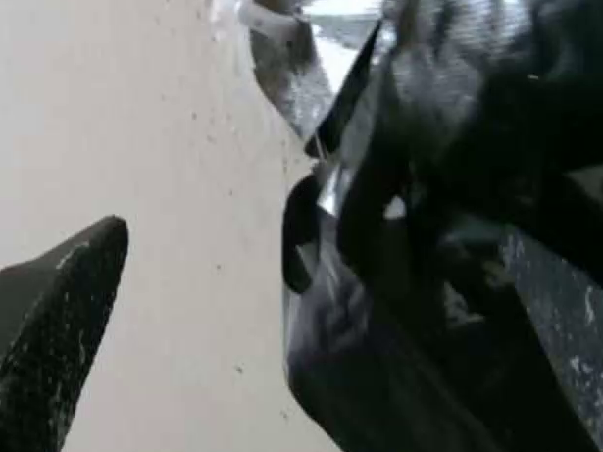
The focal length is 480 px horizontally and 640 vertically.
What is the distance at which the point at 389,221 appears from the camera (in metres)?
0.11

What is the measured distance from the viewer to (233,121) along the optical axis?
247mm

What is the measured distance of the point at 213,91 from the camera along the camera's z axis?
0.25 metres

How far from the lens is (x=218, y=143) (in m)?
0.26
